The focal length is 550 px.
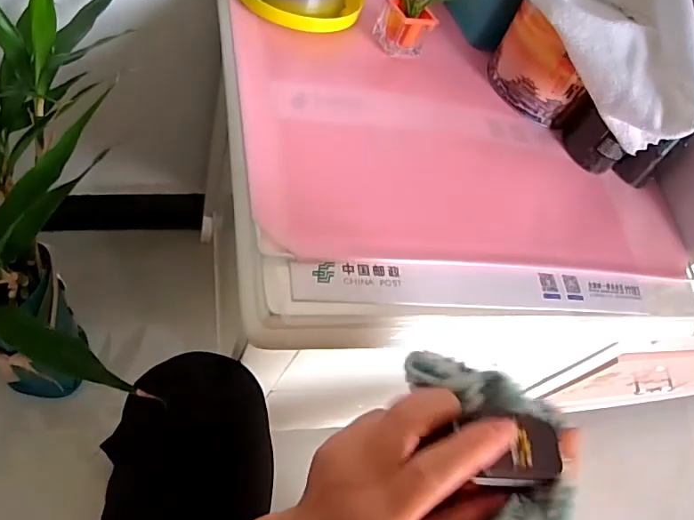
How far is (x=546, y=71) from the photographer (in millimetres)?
452

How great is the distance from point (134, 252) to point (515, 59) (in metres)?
0.943

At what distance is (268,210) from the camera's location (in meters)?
0.348

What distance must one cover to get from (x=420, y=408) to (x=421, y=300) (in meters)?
0.138

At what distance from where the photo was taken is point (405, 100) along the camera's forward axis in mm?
446

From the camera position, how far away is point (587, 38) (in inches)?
15.27

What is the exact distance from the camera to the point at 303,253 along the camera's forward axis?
34.2 centimetres

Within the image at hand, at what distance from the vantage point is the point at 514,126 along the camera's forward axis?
1.567ft

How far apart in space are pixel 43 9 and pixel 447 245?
34.4 centimetres

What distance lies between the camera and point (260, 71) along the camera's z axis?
416 mm

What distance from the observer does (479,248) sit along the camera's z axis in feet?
1.280

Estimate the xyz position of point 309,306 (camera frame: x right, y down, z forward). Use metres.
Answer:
(-0.022, 0.028, 0.325)

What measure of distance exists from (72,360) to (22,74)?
252mm

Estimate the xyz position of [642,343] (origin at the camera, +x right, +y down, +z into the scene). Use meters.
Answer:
(0.333, 0.078, 0.539)

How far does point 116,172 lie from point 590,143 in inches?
25.36

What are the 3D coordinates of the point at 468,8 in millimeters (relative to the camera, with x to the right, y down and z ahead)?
(138, -262, 521)

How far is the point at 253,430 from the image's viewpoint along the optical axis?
415mm
